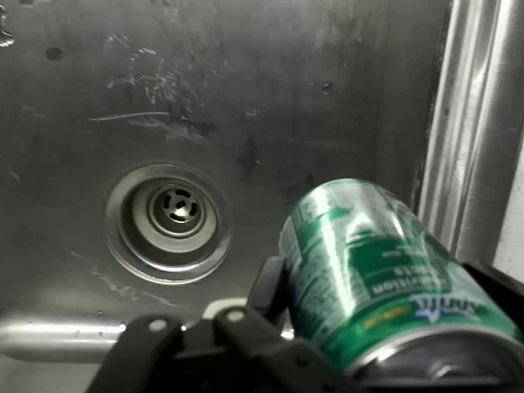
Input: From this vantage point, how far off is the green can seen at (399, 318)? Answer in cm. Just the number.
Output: 11.0
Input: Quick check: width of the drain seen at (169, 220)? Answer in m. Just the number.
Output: 0.114
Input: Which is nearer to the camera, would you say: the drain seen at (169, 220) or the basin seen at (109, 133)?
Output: basin
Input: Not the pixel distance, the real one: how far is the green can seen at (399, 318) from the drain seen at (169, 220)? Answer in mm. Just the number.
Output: 370
